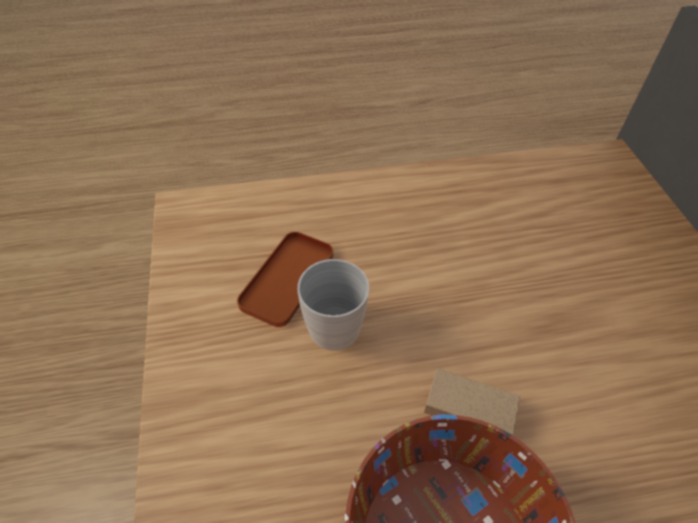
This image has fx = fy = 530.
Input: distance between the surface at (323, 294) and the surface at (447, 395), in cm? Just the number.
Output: 18.3
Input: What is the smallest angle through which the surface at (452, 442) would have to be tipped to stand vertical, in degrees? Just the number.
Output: 12
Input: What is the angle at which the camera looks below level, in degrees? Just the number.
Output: 51
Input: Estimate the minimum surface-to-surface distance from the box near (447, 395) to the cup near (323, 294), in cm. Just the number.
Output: 9.6
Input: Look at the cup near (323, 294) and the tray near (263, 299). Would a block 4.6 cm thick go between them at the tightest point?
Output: No.
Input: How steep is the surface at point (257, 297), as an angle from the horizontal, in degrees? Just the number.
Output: 0
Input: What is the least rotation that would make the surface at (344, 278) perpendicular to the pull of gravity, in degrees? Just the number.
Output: 86
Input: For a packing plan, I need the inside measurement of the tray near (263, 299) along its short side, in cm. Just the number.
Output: 6.8
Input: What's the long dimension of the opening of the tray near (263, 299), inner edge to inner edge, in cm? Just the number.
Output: 13.5
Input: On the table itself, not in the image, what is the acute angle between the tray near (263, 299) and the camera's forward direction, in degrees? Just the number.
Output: 26
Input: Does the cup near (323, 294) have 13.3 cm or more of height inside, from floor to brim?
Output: No.
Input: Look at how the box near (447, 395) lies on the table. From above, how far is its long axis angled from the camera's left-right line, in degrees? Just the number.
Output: 21
